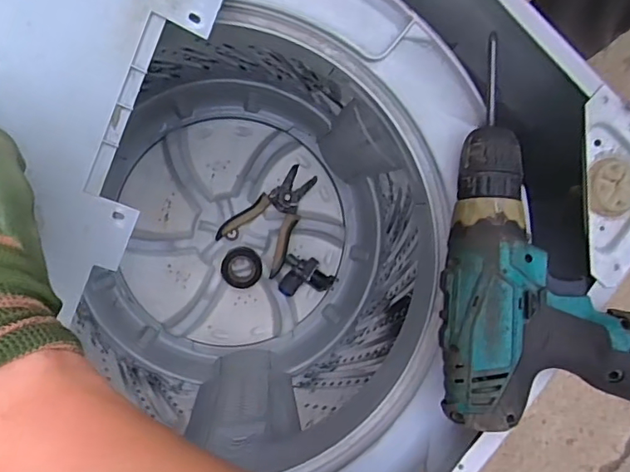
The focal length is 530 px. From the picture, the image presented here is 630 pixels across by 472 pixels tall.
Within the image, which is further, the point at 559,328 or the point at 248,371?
the point at 248,371

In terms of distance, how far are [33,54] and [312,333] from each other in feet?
1.818

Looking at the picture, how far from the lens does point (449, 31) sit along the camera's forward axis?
0.454 meters

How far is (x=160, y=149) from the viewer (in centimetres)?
74.5

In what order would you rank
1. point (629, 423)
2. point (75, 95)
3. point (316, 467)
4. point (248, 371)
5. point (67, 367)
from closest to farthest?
point (67, 367) → point (75, 95) → point (316, 467) → point (248, 371) → point (629, 423)

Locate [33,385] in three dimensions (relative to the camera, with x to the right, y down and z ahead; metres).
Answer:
(-0.106, 0.056, 0.199)

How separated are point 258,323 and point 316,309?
3.46 inches

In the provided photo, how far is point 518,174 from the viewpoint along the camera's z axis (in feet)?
1.110

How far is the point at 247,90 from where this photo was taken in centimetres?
72.1

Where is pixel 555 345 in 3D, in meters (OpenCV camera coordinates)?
(0.146, 0.066, 0.321)

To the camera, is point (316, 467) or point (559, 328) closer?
point (559, 328)

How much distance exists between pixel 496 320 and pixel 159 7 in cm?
28.0

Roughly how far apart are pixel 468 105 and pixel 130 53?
0.228m

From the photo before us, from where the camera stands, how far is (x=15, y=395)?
0.196m

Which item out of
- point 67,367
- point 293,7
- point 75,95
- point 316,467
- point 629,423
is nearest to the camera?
point 67,367

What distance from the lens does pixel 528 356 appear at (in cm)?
32.1

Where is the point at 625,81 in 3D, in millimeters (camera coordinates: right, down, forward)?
(759, -377, 1291)

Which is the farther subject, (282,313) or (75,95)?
(282,313)

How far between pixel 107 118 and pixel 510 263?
264 millimetres

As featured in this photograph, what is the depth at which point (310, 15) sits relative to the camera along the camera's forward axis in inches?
14.14

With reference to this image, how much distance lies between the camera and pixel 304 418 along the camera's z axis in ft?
1.864

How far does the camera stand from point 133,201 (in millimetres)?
744

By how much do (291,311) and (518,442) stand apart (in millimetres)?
758
